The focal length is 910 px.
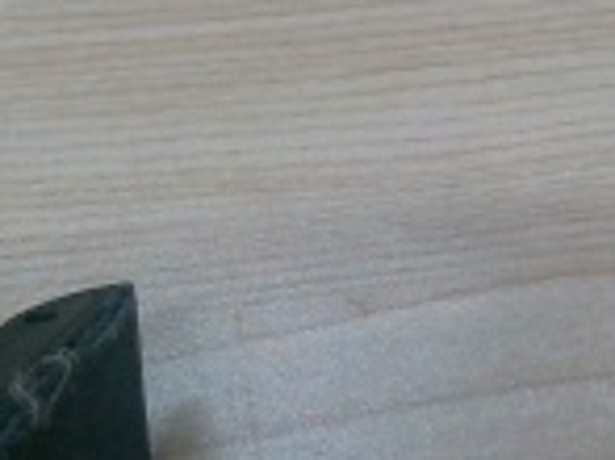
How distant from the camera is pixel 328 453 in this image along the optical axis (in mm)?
103

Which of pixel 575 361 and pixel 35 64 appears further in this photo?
pixel 35 64

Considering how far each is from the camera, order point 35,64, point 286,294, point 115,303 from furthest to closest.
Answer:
point 35,64, point 286,294, point 115,303

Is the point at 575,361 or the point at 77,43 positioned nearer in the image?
the point at 575,361

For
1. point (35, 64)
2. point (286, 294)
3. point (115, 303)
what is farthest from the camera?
point (35, 64)

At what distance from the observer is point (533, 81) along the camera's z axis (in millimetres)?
129

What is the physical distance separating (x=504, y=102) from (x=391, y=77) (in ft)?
0.054

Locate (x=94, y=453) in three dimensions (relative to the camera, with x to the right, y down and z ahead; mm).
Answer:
(-18, 20, 80)

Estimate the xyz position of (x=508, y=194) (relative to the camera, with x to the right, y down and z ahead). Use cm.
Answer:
(2.7, -0.5, 11.9)

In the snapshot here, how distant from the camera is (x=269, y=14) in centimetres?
14.1

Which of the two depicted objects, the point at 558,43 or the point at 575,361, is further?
the point at 558,43

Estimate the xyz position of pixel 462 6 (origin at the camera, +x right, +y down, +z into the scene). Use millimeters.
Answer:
(24, -33, 138)

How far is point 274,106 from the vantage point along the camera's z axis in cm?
13.1

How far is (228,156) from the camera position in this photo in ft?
0.417

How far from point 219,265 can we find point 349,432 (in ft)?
0.093

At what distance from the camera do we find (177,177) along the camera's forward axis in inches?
4.97

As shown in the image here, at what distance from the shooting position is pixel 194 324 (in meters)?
0.114

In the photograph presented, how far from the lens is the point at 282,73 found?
13.4 centimetres

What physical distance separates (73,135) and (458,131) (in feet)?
0.175

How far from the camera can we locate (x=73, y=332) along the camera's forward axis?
81mm

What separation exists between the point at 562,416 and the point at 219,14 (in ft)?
0.258

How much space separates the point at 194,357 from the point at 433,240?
33 mm

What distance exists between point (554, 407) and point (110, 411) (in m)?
0.051
